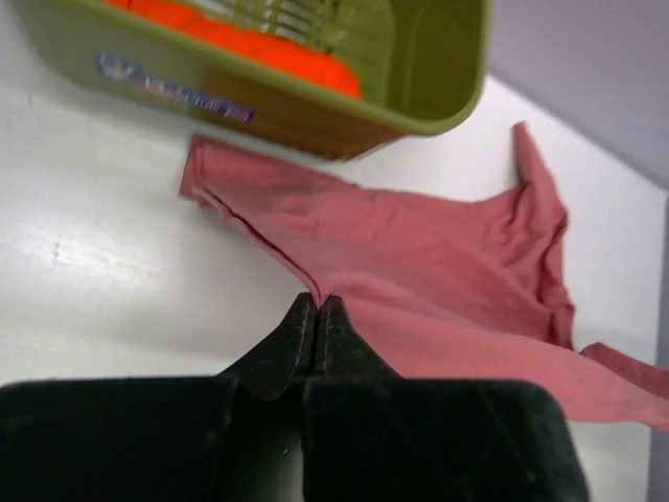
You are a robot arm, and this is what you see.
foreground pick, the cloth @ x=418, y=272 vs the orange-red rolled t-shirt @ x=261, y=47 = the orange-red rolled t-shirt
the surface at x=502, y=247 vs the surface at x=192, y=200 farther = the surface at x=502, y=247
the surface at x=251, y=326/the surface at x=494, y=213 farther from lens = the surface at x=494, y=213
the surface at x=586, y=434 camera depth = 61 centimetres
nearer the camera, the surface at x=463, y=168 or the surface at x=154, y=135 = the surface at x=154, y=135
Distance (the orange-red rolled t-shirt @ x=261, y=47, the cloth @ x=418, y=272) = 30 centimetres
